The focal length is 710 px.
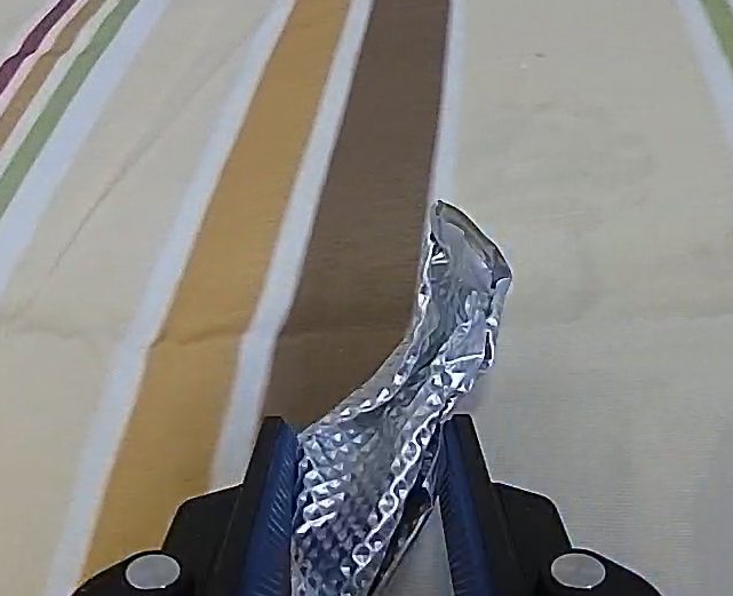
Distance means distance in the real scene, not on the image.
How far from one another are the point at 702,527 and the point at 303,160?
0.467 feet

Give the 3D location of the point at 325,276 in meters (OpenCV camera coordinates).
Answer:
(-0.010, -0.005, 0.173)

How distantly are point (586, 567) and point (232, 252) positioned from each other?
0.427 feet

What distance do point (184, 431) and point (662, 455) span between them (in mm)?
102

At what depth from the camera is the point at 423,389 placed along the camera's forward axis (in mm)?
123

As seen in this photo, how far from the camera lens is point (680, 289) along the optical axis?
155mm

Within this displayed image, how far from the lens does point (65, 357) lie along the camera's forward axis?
16.9 cm

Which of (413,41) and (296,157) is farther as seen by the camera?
(413,41)

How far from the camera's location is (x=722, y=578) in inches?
4.51

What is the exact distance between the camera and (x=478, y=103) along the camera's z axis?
0.205 meters

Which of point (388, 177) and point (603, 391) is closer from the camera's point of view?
point (603, 391)

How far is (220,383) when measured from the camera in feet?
0.520

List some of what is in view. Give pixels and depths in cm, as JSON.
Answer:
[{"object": "striped tablecloth", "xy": [23, 237], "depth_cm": 19.9}, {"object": "crumpled silver foil wrapper", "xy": [425, 373], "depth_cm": 12.5}]

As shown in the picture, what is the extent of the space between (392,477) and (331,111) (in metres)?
0.131

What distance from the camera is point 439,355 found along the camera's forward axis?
0.126 metres

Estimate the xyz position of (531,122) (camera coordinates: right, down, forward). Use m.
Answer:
(0.048, -0.051, 0.197)

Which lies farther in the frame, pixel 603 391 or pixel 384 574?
pixel 603 391

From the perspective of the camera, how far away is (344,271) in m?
0.173
